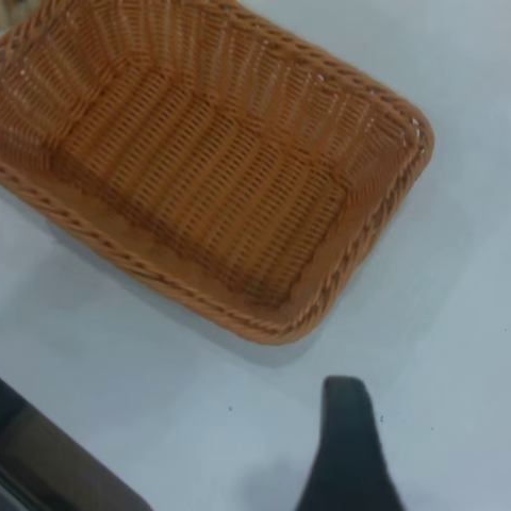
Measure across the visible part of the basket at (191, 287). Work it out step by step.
Real size: about 29.1 cm
Opposite edges: (19, 25), (367, 252)
Size in pixels = sqrt((367 - 19)^2 + (252 - 25)^2) = 415 px
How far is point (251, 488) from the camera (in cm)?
45.9
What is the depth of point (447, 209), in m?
0.52
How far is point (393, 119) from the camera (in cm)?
44.9
